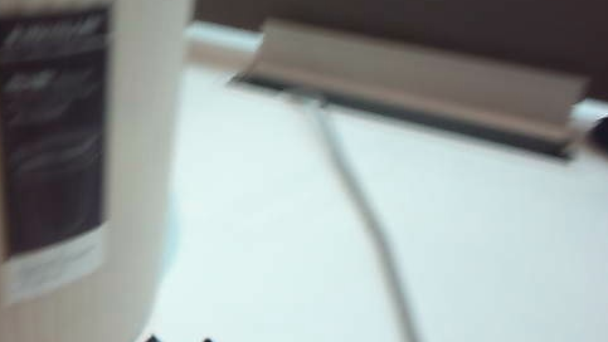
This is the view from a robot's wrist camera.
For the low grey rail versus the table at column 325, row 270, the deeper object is the low grey rail.
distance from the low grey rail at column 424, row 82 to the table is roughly 370 millimeters
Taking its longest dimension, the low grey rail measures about 369 millimeters.
